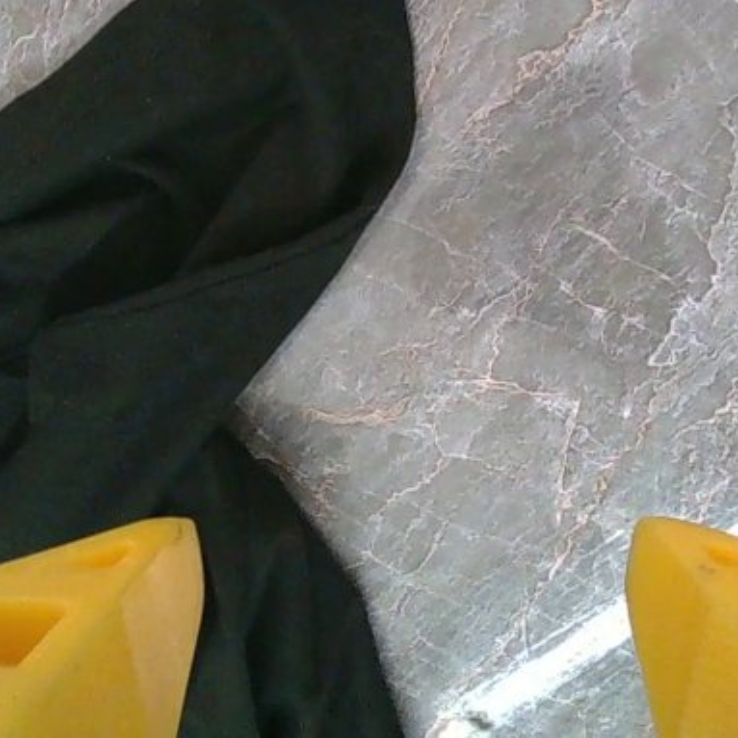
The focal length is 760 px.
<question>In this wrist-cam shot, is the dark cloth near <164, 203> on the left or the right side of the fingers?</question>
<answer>Left, I think.</answer>
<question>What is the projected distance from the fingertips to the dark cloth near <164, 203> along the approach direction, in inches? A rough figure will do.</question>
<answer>5 inches ahead.</answer>
